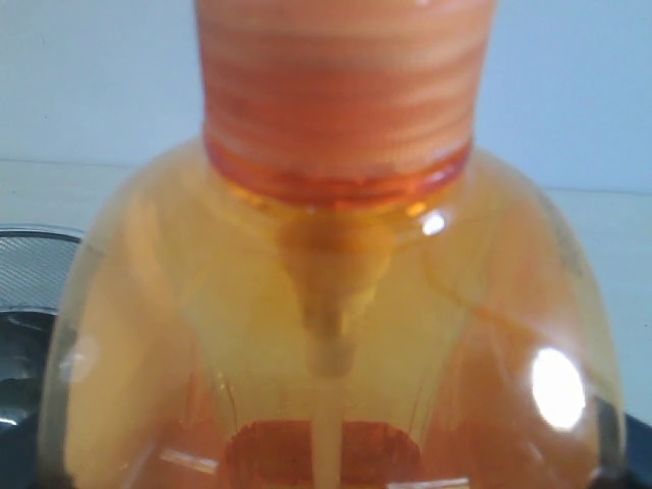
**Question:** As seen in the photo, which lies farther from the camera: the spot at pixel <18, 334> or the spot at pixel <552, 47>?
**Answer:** The spot at pixel <552, 47>.

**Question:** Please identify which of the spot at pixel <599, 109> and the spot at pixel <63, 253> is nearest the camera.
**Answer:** The spot at pixel <63, 253>.

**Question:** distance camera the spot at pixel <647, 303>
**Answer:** 35.2 cm.

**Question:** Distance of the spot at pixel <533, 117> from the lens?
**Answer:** 41.2 cm.

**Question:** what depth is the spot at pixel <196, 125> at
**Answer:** 43.9 cm.

